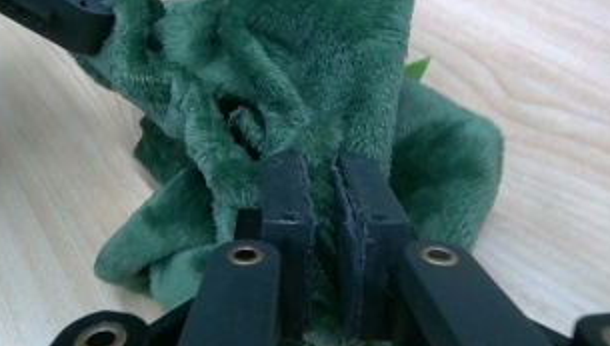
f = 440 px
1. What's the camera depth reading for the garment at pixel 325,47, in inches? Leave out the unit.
4.9
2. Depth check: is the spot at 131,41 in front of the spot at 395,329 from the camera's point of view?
No.
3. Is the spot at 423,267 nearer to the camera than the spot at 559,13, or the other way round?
spot at 423,267
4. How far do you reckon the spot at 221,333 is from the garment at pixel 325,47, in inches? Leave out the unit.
3.6
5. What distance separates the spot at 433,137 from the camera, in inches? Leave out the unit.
5.8
